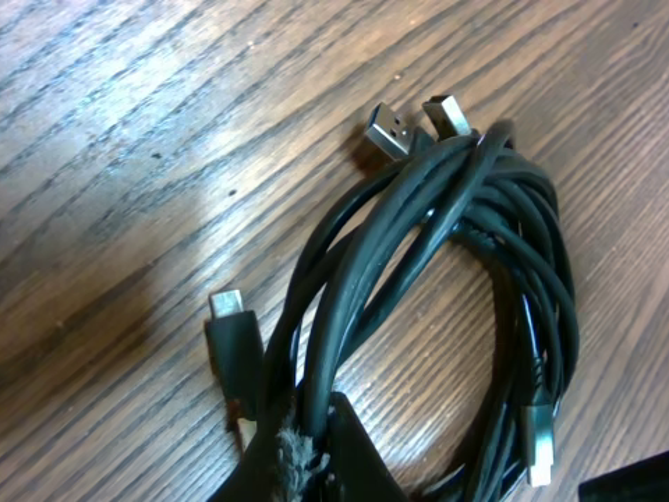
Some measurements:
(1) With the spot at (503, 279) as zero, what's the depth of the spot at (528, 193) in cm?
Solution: about -2.6 cm
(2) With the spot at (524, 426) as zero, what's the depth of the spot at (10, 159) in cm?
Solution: about -6.4 cm
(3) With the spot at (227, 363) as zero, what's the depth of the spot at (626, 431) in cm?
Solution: about 9.1 cm
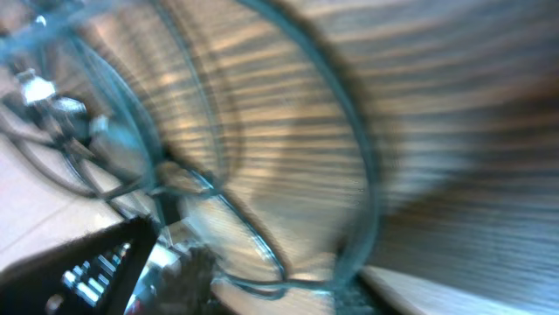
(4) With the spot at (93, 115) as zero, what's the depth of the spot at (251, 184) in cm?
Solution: about -4.9 cm
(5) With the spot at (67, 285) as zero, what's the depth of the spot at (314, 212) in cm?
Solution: about -5.5 cm
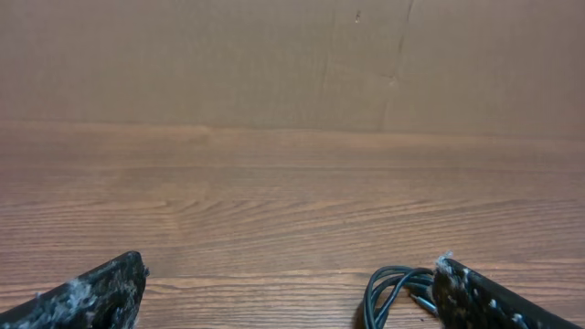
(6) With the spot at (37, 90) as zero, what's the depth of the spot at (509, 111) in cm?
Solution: about 16.0 cm
